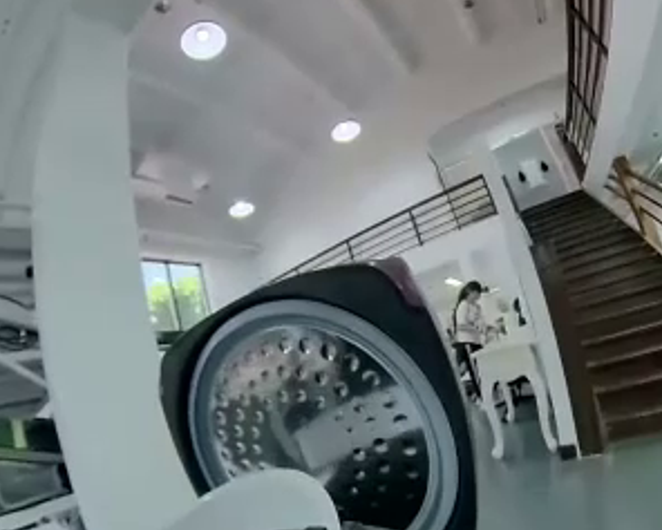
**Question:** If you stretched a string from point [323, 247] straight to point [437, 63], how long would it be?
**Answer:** about 390 cm

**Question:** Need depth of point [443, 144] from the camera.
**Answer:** about 591 cm

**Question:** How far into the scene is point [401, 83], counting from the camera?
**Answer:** about 595 cm

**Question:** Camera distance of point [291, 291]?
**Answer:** about 22 cm

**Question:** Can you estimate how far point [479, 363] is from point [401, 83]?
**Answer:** about 548 cm

